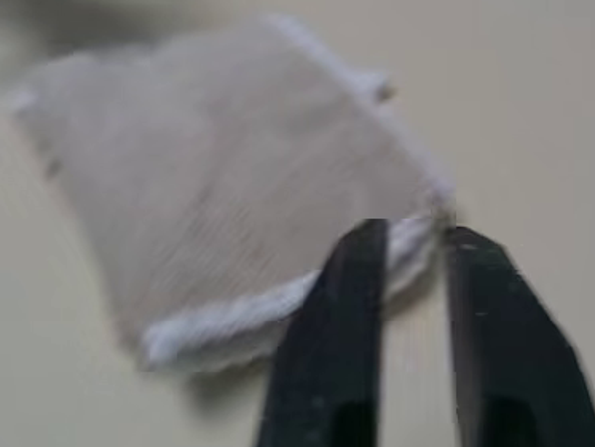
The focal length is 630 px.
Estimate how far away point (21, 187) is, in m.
0.273
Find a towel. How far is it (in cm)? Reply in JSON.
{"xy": [214, 160], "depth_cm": 27.1}
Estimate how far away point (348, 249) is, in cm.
11.2
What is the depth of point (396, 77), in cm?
34.8
